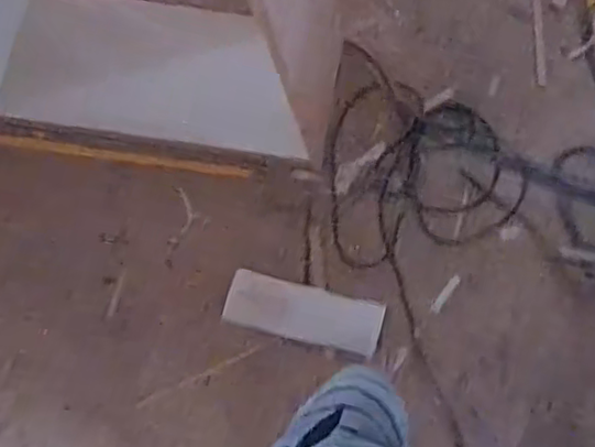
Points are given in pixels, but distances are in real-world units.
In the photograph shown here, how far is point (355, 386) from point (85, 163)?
0.870 m

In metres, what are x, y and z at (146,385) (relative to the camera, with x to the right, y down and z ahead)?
(-0.283, 0.314, 1.490)

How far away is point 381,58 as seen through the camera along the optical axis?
153.1cm

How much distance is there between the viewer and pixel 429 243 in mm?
1456

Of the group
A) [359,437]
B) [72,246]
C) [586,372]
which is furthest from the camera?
[72,246]

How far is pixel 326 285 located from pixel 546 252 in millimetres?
458

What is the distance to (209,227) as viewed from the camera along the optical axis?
4.997ft

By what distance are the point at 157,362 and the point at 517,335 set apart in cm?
72.1

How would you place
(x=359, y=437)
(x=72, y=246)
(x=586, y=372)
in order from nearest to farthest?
1. (x=359, y=437)
2. (x=586, y=372)
3. (x=72, y=246)

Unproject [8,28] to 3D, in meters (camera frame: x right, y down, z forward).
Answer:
(-0.583, -0.406, 1.547)

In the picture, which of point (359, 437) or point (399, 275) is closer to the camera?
point (359, 437)

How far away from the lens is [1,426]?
1492 mm

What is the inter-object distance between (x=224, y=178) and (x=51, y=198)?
343mm

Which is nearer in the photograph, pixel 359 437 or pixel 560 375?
pixel 359 437

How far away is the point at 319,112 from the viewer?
1512 millimetres

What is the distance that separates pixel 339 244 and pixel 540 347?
1.504 feet

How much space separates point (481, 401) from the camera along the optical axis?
139.2cm

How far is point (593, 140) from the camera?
1.404 m

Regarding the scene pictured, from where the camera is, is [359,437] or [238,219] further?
[238,219]

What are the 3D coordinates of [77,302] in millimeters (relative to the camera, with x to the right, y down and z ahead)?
(-426, 152, 1526)

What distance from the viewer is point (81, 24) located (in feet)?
5.310

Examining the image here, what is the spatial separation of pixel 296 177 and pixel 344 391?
2.233ft

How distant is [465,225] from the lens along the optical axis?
4.784 ft
